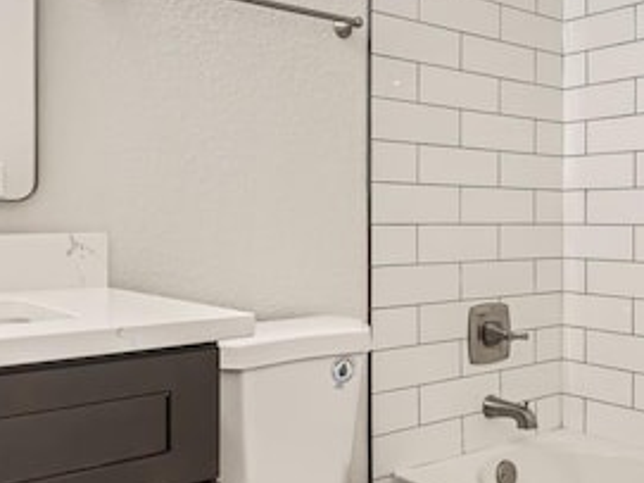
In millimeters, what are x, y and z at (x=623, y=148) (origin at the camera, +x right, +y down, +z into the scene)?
(884, -271, 2256)

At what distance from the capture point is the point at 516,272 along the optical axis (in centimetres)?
228

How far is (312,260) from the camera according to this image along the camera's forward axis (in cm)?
190

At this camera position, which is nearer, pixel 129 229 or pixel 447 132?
pixel 129 229

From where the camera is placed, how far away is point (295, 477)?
1497mm

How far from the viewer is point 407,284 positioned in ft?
6.76

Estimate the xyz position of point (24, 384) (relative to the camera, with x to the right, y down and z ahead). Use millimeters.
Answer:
(-356, 172, 977)

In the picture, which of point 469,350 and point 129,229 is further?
point 469,350

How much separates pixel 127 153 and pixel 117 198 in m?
0.09

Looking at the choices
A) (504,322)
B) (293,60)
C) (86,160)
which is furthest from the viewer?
(504,322)

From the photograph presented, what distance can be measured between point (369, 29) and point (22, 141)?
903mm

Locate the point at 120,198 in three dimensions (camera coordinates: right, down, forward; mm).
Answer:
(-402, -86, 1611)

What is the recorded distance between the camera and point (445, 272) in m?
2.14

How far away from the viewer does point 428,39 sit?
2.08 meters

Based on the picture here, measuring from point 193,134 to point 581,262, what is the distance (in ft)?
4.25

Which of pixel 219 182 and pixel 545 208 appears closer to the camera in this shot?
pixel 219 182

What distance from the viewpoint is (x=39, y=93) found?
1.52 m

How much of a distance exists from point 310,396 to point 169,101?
679mm

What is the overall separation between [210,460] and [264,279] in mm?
719

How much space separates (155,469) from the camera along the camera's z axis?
3.55 ft

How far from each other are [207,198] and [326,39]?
0.50 meters

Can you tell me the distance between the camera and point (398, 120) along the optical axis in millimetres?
2029

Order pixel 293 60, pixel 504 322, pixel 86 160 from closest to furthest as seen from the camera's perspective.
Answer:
1. pixel 86 160
2. pixel 293 60
3. pixel 504 322
